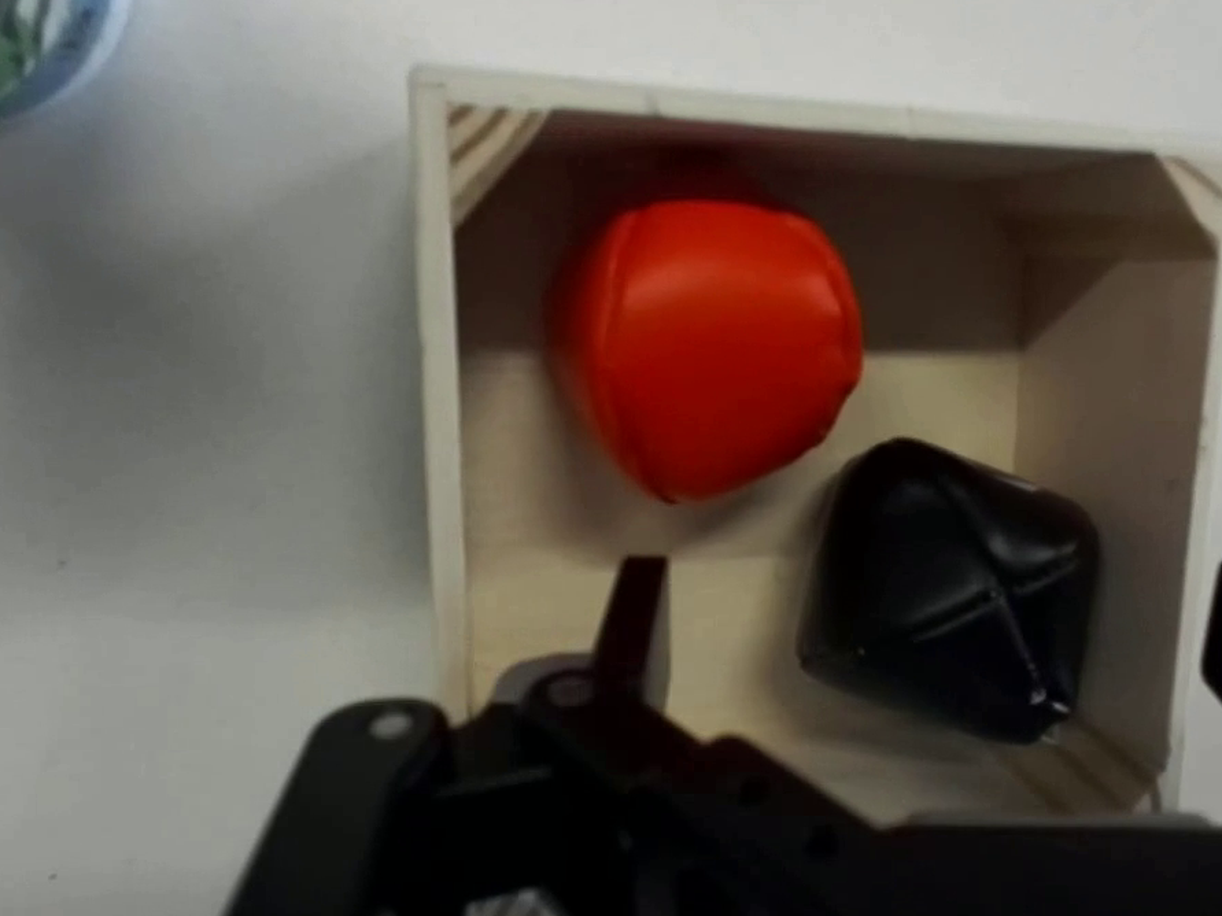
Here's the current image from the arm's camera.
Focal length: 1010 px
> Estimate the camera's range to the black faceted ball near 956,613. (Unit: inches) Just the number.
7.1
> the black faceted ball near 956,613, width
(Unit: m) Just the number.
0.053
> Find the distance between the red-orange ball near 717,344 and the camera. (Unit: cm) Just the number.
16.2
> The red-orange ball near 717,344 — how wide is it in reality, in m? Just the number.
0.050
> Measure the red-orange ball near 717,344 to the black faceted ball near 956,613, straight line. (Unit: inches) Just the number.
2.6
